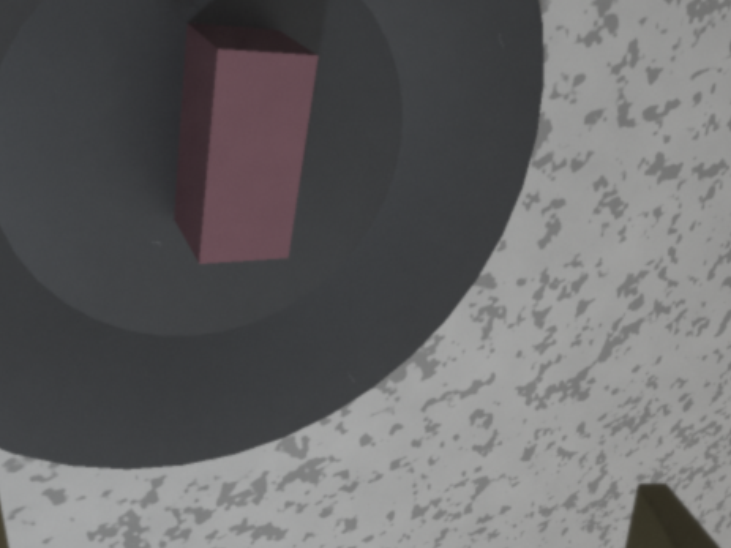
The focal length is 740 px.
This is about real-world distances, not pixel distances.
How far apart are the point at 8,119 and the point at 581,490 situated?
435 mm

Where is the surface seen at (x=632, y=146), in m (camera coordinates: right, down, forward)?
(0.131, -0.063, 0.367)

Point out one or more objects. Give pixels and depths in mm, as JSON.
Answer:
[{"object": "block", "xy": [242, 141], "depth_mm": 229}, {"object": "plate", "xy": [70, 139], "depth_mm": 238}]

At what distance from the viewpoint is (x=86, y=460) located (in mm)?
288

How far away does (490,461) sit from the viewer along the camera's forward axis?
0.448m

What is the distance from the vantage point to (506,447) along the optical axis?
1.469 ft

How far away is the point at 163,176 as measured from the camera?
10.20 inches

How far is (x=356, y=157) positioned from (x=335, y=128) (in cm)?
1.6

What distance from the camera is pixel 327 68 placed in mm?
268

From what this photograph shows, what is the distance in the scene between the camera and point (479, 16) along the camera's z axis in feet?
0.902

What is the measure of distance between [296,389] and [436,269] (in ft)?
0.269

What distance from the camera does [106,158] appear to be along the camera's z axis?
0.247m

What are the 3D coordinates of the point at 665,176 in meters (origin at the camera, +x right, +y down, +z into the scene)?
(0.156, -0.051, 0.389)

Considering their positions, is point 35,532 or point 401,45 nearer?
point 401,45

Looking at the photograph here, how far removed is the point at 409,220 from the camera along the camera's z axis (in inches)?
12.42

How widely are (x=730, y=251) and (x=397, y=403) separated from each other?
0.227 m
